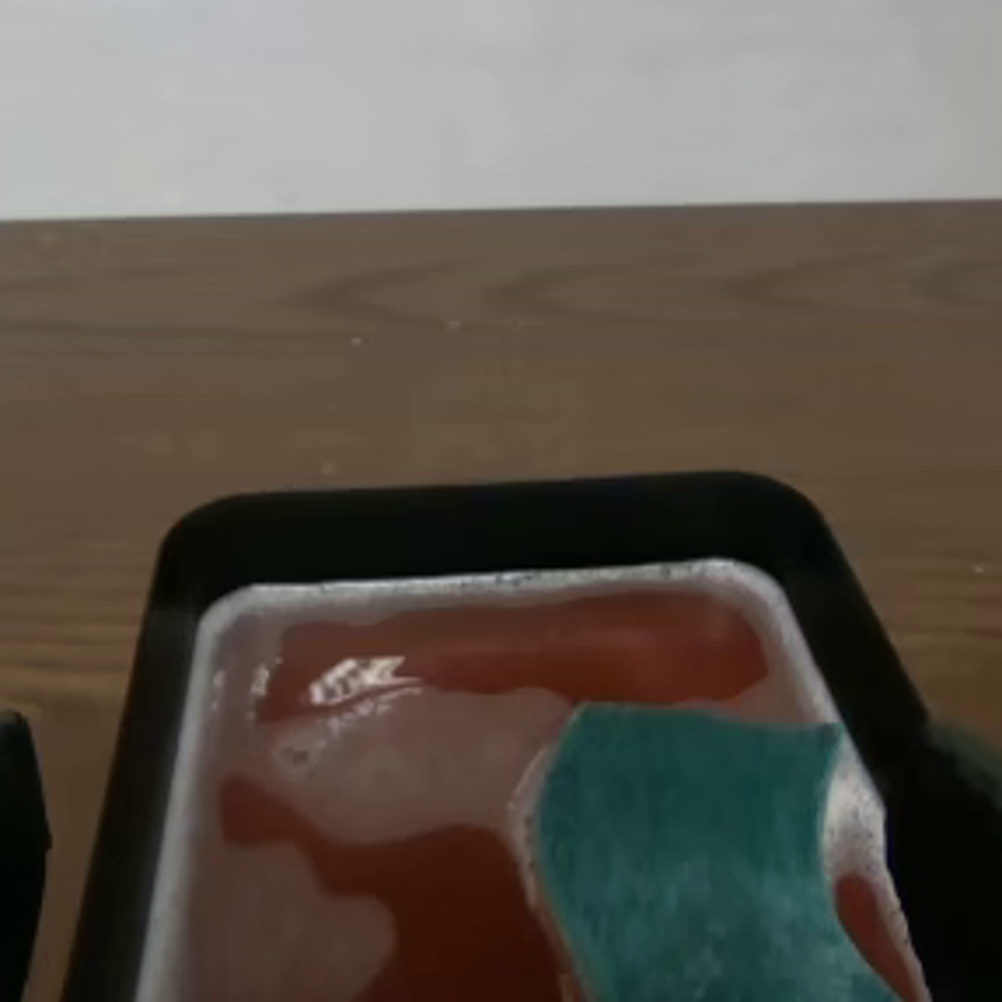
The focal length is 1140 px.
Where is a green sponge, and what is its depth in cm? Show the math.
Position in the image: (682, 804)
Opposite edges: (535, 853), (818, 853)
Size in pixels = 818 - 535 = 283 px
True size ~ 6.0 cm
Distance = focal length * true size / size in pixels = 1140 * 6.0 / 283 = 24.2 cm
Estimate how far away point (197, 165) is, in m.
0.60
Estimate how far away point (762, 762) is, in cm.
26.0
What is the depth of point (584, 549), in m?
0.35
